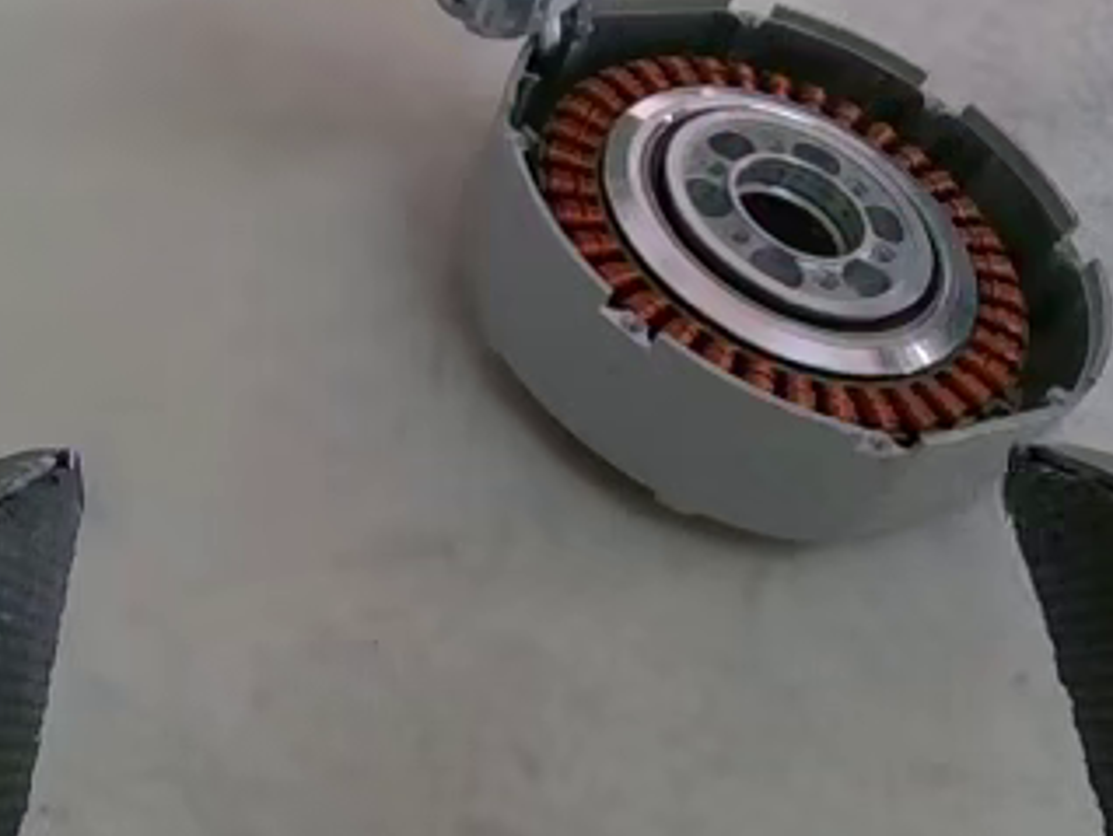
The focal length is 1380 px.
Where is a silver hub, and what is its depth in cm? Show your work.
Position in the image: (761, 211)
Edge pixels: (614, 137), (970, 332)
Span in the image = √((970 − 614)² + (332 − 137)²) = 406 px
Actual span ≈ 6.0 cm
Distance = focal length × actual span ÷ span in the image = 1380 × 6.0 ÷ 406 = 20.4 cm
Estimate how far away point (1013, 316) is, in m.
0.210
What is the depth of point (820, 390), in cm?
18.7
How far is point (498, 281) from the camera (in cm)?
19.7
